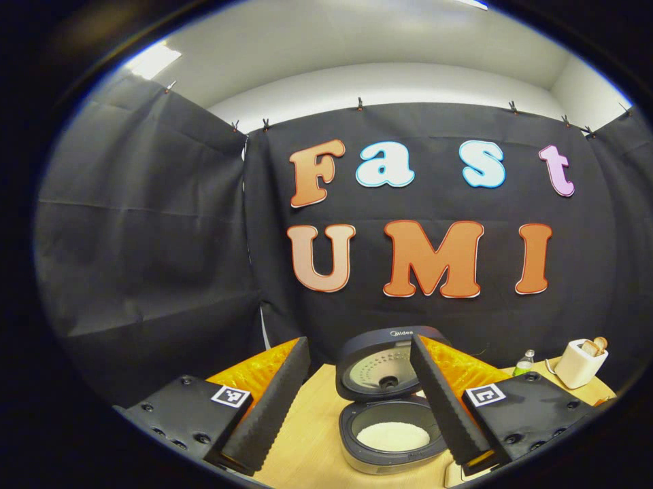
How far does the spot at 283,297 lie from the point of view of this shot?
roughly 41.6 inches
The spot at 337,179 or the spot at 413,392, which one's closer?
the spot at 413,392
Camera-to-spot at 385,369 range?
roughly 14.1 inches
